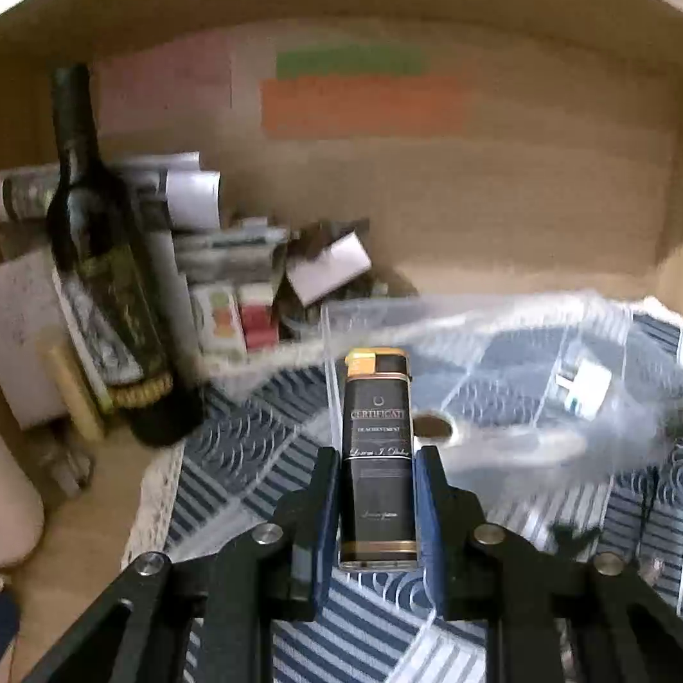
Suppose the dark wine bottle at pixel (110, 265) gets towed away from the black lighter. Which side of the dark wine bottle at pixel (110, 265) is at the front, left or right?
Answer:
Left.
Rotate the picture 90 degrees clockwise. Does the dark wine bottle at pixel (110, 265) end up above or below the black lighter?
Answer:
Above.
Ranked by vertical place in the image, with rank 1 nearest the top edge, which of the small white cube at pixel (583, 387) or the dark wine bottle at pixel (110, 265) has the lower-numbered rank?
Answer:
The dark wine bottle.
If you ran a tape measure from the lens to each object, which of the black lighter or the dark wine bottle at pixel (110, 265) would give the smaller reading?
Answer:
The black lighter.
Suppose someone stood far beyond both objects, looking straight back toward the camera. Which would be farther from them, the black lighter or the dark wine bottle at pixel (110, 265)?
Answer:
The black lighter.
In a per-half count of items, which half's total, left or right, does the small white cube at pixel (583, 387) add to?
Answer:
Right.
